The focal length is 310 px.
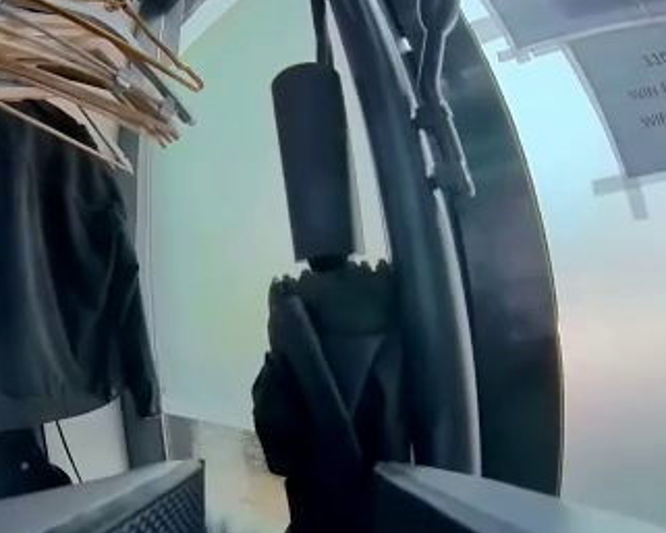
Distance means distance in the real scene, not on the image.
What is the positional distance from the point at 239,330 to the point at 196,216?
13.37 inches

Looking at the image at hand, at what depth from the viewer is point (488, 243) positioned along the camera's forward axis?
1.186 ft

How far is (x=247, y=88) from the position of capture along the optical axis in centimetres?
70.8

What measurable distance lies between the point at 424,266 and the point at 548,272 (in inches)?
12.22

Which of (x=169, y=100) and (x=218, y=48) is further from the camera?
(x=218, y=48)

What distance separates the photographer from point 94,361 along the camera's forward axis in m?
0.549

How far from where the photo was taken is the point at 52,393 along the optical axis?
1.275 feet

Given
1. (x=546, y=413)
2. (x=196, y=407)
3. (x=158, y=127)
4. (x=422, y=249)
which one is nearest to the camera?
(x=422, y=249)

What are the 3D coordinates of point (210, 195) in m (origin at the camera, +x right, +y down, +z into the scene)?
(-0.301, -0.182, 0.743)

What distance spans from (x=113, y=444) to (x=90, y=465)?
0.097 meters

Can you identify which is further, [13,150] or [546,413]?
[13,150]

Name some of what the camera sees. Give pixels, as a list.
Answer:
- bunched canopy (328,388)

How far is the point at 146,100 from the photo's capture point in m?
0.500

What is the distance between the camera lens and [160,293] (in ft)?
2.748

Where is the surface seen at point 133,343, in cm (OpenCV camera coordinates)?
(-47.5, 17.8, 64.3)

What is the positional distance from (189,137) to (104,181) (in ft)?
0.943

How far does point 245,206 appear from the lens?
665 mm

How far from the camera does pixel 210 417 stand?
2.207ft
